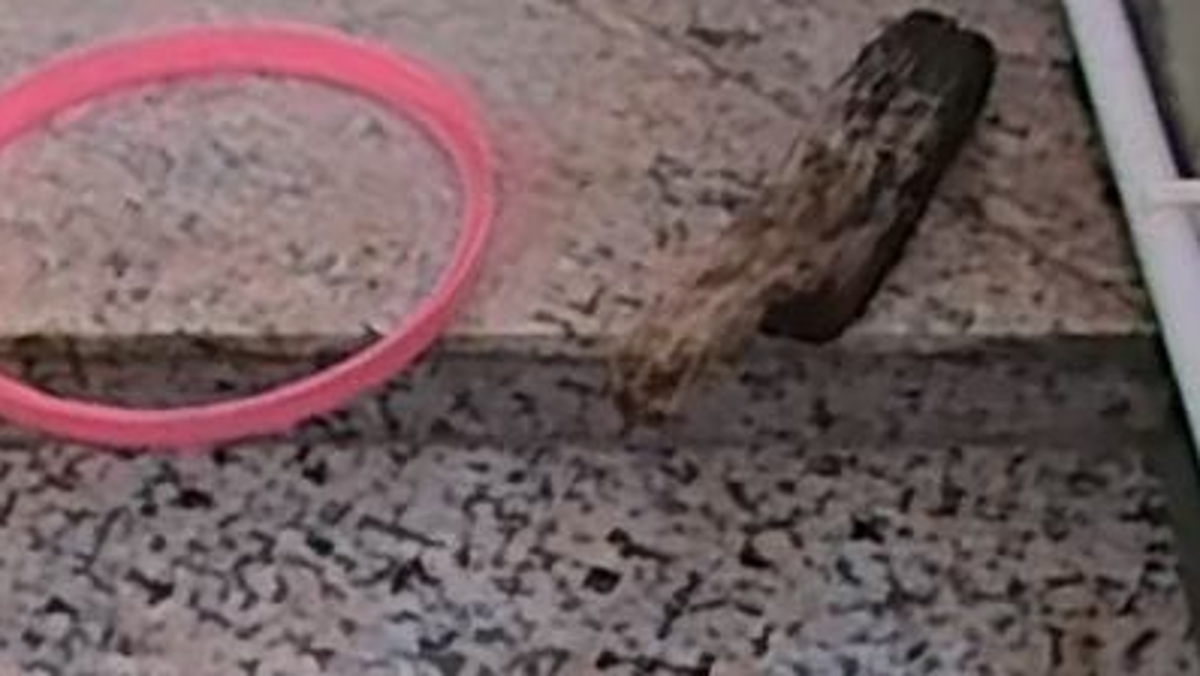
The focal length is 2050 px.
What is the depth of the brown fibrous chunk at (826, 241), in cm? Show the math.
Edges: (978, 30), (654, 420)
True size ~ 20.9 cm
Size in the image = sqrt((978 - 654)**2 + (420 - 30)**2) = 507 px
Distance = focal length * true size / size in the image = 2050 * 20.9 / 507 = 84.5 cm
